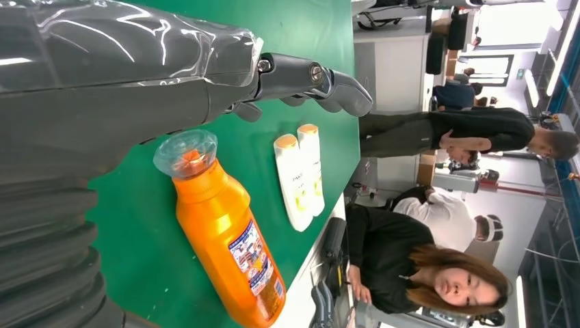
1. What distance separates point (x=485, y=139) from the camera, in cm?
153.3
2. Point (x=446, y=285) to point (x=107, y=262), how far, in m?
0.965
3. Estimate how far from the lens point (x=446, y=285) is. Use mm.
906
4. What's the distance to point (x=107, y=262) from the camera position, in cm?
24.4
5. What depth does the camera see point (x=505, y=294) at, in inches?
34.2
